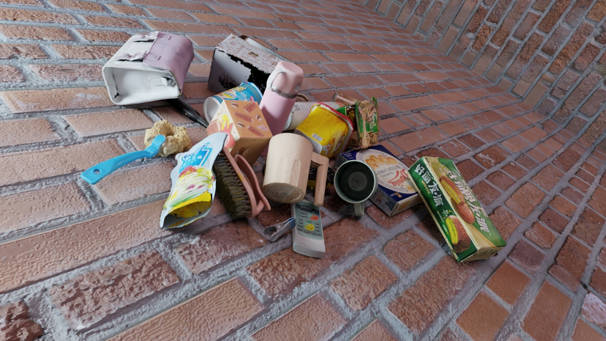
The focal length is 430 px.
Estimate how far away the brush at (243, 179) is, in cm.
76.2
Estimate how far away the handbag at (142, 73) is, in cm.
91.5
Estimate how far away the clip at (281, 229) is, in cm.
73.5
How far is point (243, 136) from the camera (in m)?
0.812
